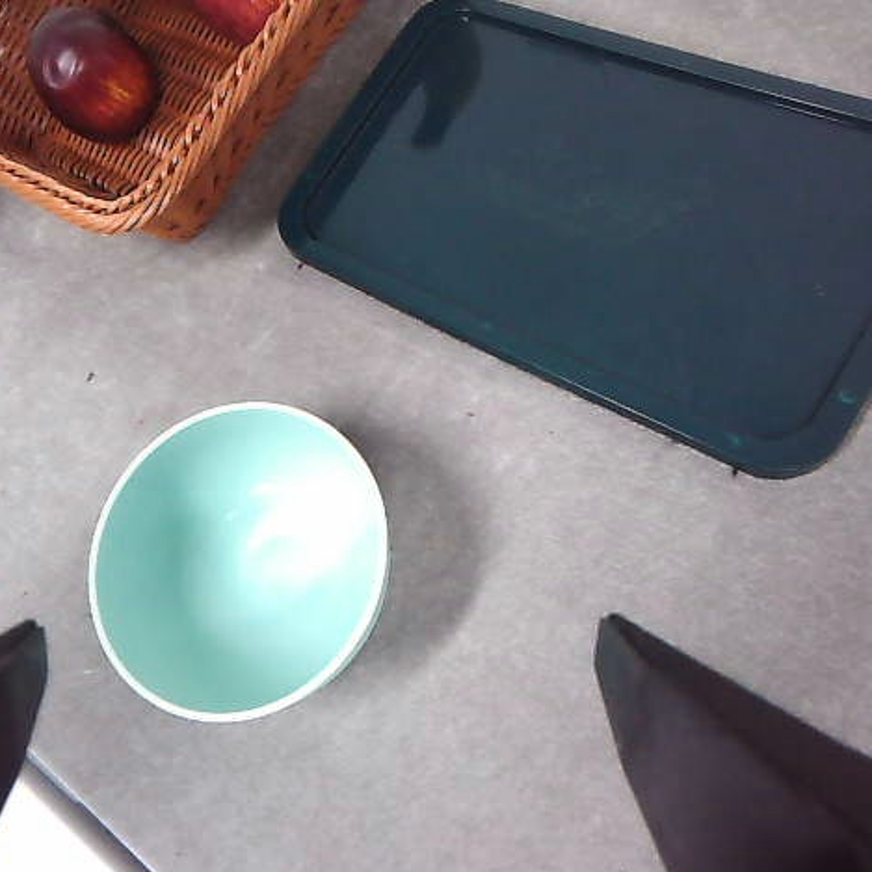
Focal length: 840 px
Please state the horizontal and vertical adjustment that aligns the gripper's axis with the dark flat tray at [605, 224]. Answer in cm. 12 right; 3 up
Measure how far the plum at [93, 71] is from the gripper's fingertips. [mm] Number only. 392
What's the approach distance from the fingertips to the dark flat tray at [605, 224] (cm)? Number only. 27
